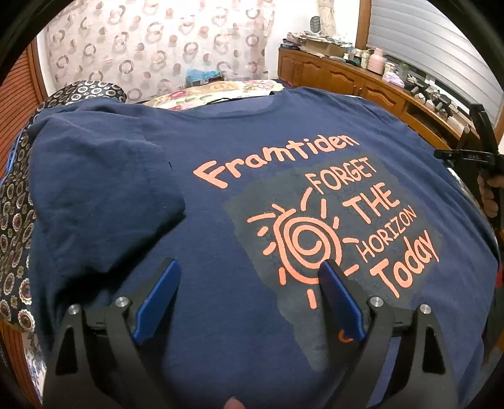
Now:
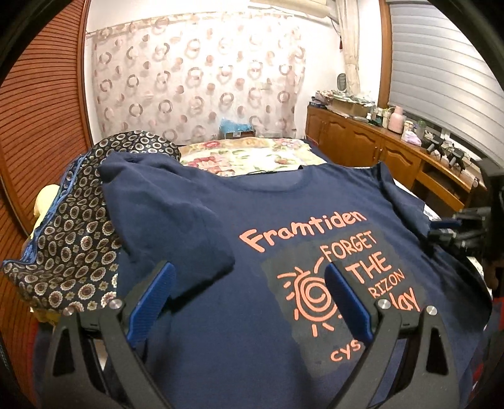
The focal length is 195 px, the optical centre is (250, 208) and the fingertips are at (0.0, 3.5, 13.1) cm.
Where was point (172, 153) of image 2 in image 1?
[114, 95]
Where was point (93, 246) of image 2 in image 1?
[22, 224]
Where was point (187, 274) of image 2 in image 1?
[122, 233]
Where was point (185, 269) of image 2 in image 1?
[118, 226]
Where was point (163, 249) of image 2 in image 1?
[87, 203]
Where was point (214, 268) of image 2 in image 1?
[156, 220]
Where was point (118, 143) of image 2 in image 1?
[55, 101]
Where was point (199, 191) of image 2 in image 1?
[146, 128]
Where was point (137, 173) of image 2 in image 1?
[63, 120]
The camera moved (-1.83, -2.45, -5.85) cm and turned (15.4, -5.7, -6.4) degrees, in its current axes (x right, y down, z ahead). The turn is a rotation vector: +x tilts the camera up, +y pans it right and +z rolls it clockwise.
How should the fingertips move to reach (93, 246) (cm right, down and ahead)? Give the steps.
Same point in image 1: (22, 224)
Lens distortion: too large to triangulate
Estimated depth ≈ 13.8 cm
Right of the camera ≈ -15.1 cm
Down from the camera ≈ 3.6 cm
From the fingertips = (right, down, depth) - fingertips = (-15.1, 3.6, 13.8) - (0.0, 3.5, 13.1) = (-15.1, 0.1, 0.7) cm
Between the fingers? no
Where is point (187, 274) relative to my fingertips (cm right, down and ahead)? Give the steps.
Same point in image 1: (122, 233)
Lens distortion: too large to triangulate
Estimated depth ≈ 16.0 cm
Right of the camera ≈ -5.6 cm
Down from the camera ≈ 5.9 cm
From the fingertips = (right, down, depth) - fingertips = (-5.6, 5.9, 16.0) - (0.0, 3.5, 13.1) = (-5.6, 2.4, 2.9) cm
Between the fingers? no
